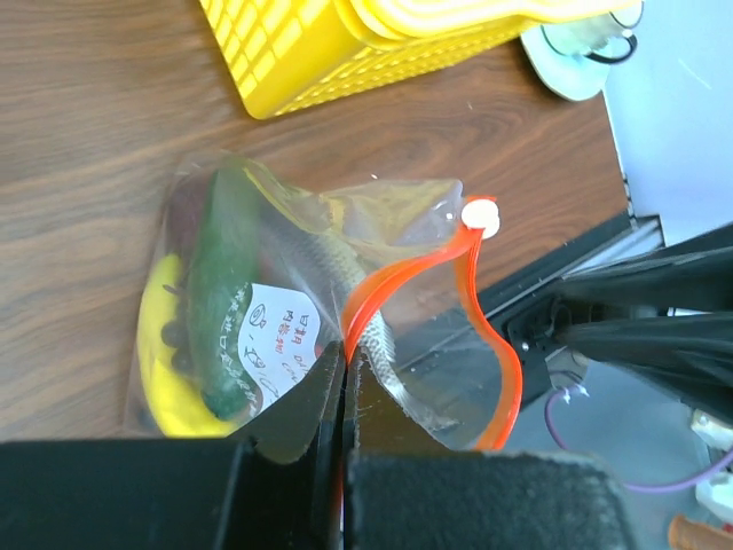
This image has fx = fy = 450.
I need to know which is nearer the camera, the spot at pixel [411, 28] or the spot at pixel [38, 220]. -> The spot at pixel [411, 28].
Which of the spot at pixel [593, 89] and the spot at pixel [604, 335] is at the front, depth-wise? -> The spot at pixel [604, 335].
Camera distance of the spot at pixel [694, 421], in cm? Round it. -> 76 cm.
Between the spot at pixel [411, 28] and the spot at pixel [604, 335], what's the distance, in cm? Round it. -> 14 cm.
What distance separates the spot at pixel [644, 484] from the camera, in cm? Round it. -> 69 cm.
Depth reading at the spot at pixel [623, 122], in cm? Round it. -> 68 cm.
